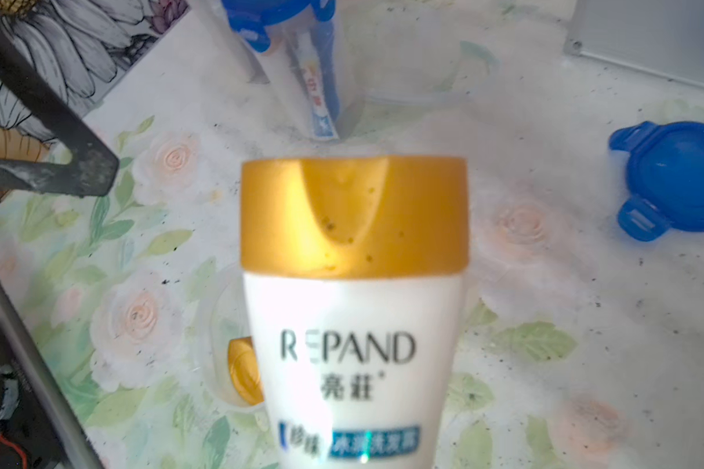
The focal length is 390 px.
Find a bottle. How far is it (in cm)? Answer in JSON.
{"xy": [352, 321], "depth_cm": 6.1}
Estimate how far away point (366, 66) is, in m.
0.432
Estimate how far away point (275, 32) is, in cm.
28.3
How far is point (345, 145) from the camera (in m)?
0.403
